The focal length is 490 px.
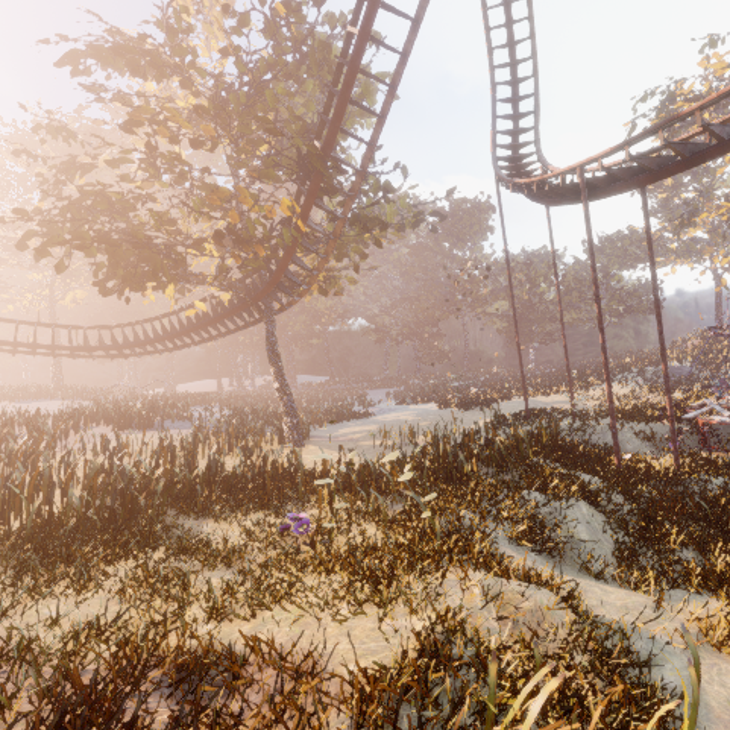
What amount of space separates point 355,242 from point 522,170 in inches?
336

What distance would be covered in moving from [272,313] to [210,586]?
16.6 m

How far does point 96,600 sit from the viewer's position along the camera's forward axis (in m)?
7.25

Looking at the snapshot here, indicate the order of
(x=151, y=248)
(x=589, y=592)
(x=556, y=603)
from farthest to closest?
(x=151, y=248), (x=589, y=592), (x=556, y=603)

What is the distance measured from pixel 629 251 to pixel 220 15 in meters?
64.6

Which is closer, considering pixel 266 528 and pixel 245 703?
pixel 245 703

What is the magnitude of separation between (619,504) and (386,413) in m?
25.2

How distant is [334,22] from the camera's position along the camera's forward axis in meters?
20.6

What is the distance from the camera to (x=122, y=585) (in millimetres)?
7427

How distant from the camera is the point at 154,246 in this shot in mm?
17813

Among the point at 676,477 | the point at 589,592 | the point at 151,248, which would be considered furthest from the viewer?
the point at 151,248

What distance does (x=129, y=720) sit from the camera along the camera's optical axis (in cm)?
422

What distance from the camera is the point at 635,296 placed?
66.7m

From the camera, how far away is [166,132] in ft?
51.0

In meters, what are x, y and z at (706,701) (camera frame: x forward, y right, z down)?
(5.25, 4.00, 3.94)

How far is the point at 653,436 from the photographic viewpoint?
61.7 feet

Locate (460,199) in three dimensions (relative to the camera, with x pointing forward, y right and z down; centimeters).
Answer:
(7144, 1442, -2430)

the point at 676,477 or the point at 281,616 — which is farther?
the point at 676,477

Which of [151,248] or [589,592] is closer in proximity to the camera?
[589,592]

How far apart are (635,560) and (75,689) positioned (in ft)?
30.1

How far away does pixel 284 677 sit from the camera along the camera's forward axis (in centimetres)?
526

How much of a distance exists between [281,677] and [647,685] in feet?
13.7

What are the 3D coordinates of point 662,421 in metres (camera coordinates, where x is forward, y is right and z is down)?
(19.10, 12.37, 2.35)
